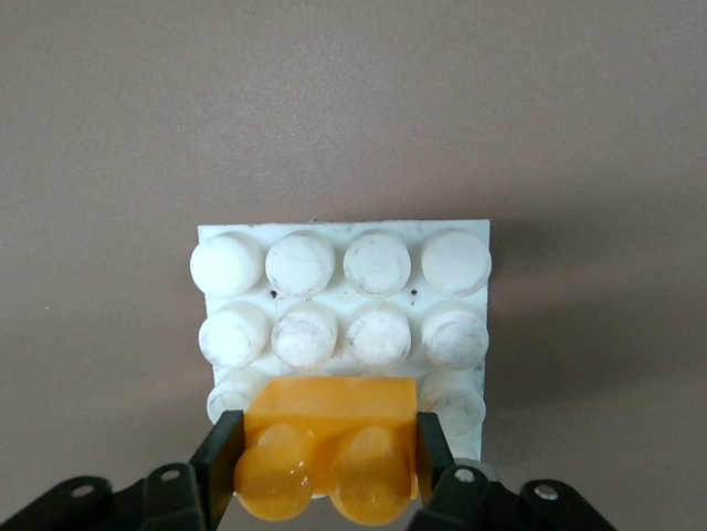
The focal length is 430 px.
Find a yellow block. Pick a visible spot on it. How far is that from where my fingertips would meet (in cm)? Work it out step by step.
Where the fingertips would meet: at (330, 432), depth ≈ 16.4 cm
Yellow block: at (329, 436), depth ≈ 14.2 cm
Ahead = object depth - fingertip depth = 14.2 - 16.4 = -2.2 cm
Right of the fingertips ≈ 0.1 cm
Down from the fingertips ≈ -0.7 cm
Straight-line distance = sqrt(ahead^2 + right^2 + down^2) = sqrt((-2.2)^2 + 0.1^2 + (-0.7)^2) = 2.3 cm
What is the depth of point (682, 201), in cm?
17.9
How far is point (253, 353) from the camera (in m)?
0.184
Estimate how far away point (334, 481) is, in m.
0.131
